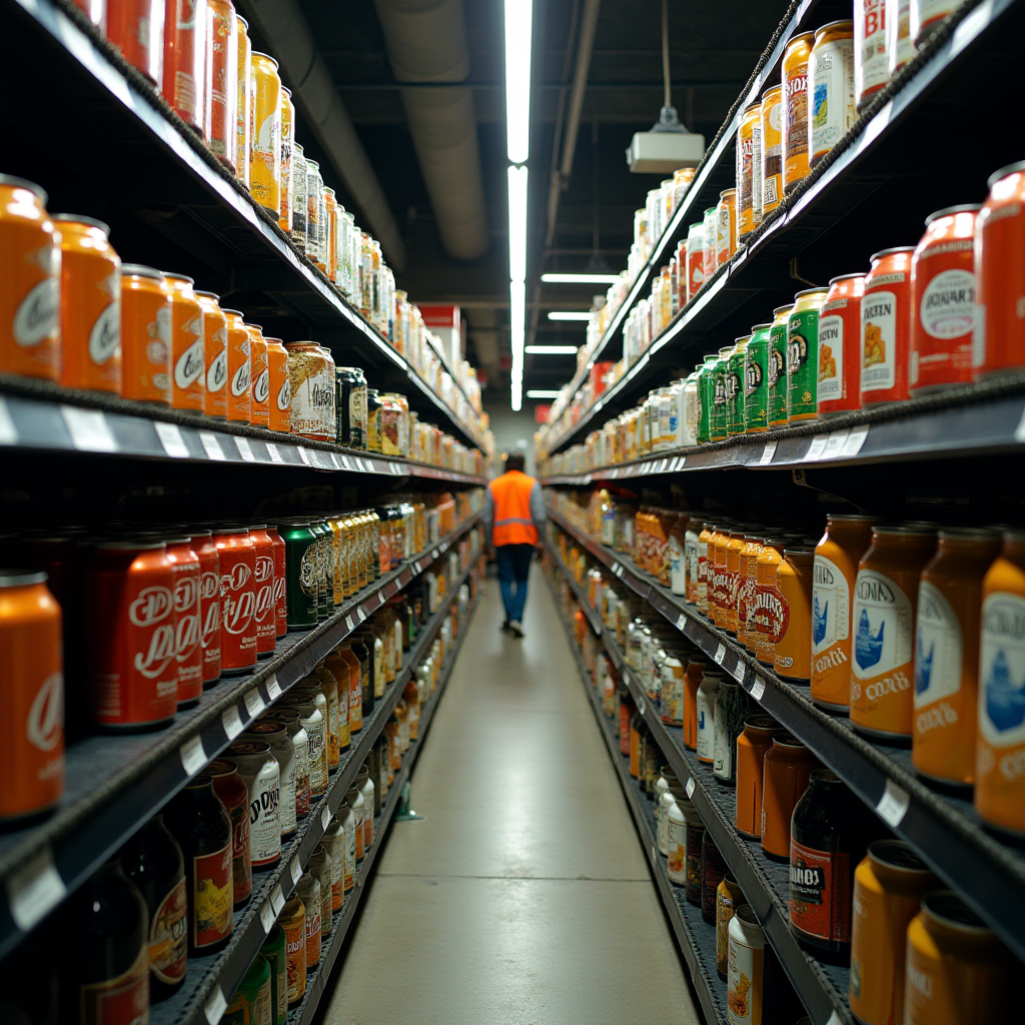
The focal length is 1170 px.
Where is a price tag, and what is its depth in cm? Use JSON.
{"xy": [35, 891], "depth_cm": 66.1}
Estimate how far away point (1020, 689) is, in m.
0.68
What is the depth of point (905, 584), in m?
0.85
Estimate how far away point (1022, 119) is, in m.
0.94
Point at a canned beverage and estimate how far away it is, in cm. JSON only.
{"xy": [888, 631], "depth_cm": 85.2}
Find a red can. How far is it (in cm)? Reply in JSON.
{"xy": [132, 635], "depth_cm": 84.3}
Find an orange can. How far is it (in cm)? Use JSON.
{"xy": [950, 655], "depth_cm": 76.5}
